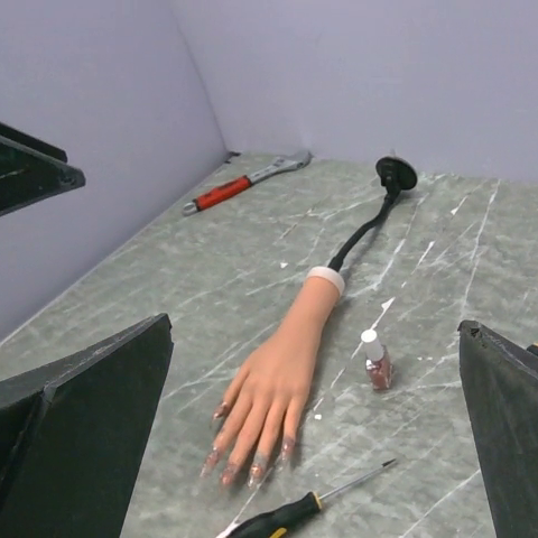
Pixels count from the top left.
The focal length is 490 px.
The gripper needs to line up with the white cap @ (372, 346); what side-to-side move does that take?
My estimate is 4.5 centimeters right.
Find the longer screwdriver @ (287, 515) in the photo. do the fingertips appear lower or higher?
In the photo, the fingertips appear higher than the longer screwdriver @ (287, 515).
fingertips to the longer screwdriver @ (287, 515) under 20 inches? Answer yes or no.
yes
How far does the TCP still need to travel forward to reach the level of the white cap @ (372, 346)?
About 16.0 centimeters, forward only.
